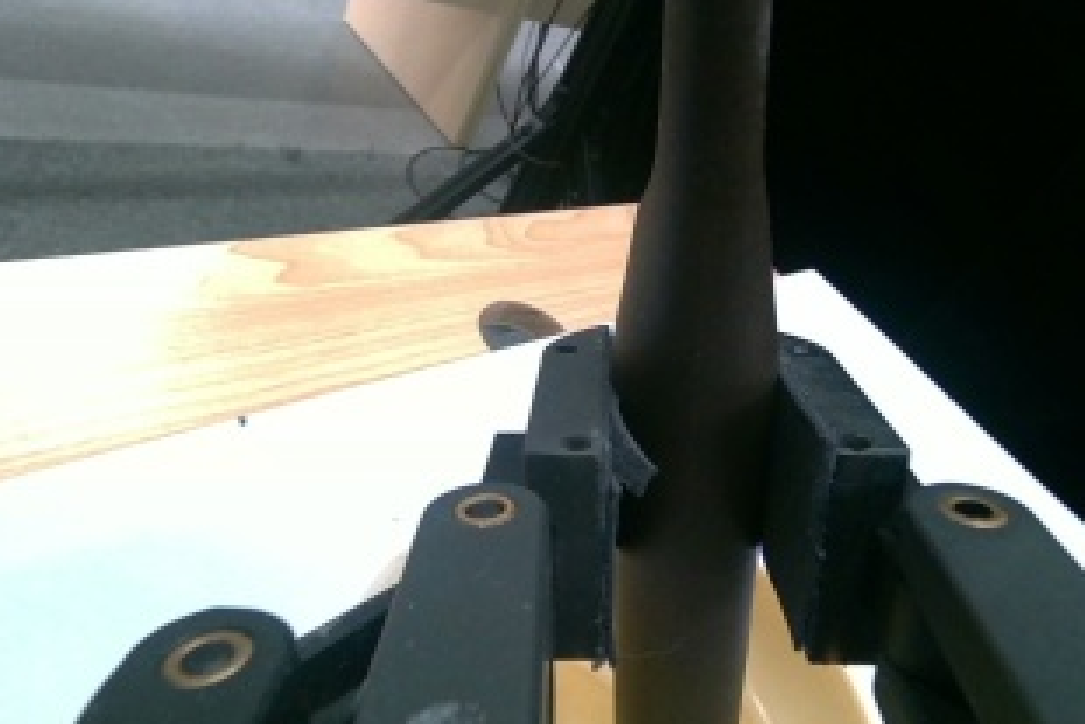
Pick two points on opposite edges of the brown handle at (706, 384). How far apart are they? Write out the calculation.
True size ≈ 1.9 cm
Opposite edges: (614, 384), (775, 384)
Apparent size = 775 - 614 = 161 px
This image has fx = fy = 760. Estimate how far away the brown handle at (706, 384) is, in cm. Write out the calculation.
Distance from the camera = focal length * true size / apparent size = 760 * 1.9 / 161 = 9.0 cm
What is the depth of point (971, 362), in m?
1.107
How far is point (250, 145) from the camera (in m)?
1.481
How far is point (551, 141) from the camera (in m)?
1.436
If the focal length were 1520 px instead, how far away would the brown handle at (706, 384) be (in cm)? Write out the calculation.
Distance from the camera = focal length * true size / apparent size = 1520 * 1.9 / 161 = 17.9 cm
